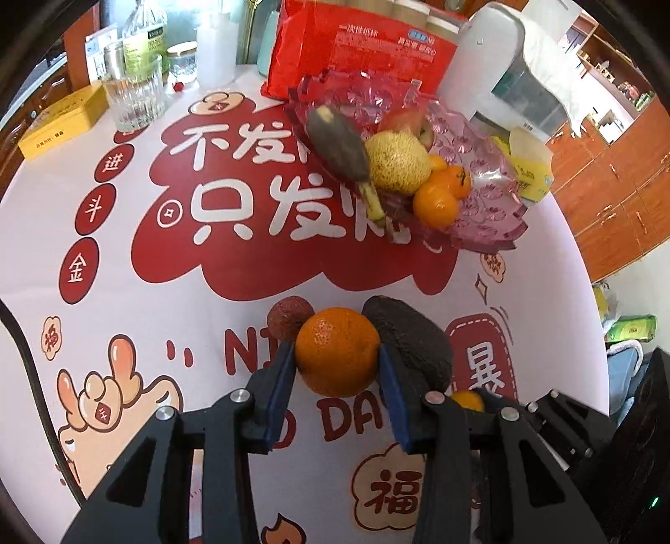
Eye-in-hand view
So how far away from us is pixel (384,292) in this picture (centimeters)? 21.2
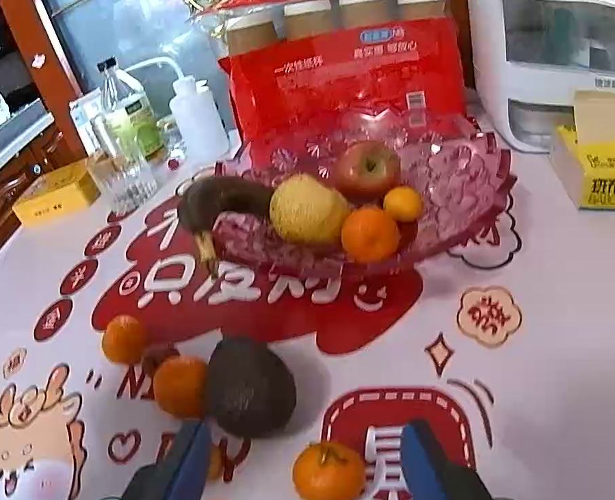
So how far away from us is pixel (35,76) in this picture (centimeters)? 63.7
